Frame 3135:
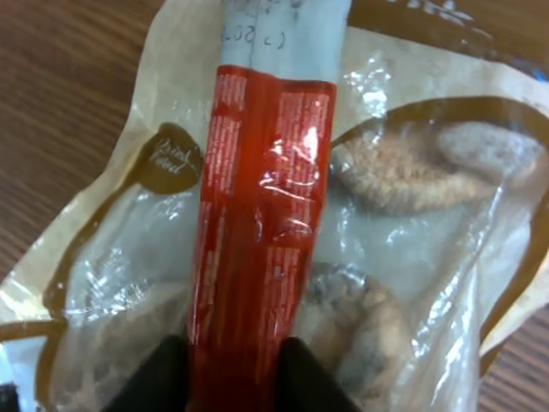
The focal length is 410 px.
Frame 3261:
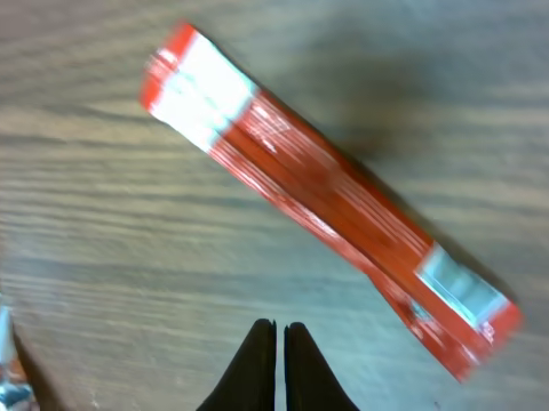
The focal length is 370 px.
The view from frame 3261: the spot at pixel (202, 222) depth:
153 mm.
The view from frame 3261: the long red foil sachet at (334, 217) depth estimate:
135 mm.
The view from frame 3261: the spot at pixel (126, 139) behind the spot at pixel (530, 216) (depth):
28 mm.
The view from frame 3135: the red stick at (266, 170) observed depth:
89 mm.
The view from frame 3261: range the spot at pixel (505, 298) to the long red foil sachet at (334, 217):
69 mm.
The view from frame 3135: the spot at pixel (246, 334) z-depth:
83 mm.
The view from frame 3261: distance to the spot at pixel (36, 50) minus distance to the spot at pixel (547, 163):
31 mm.
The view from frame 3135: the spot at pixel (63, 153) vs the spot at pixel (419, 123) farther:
The spot at pixel (63, 153).
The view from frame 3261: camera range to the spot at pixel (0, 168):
170 mm.
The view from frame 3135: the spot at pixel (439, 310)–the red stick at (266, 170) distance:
53 mm.
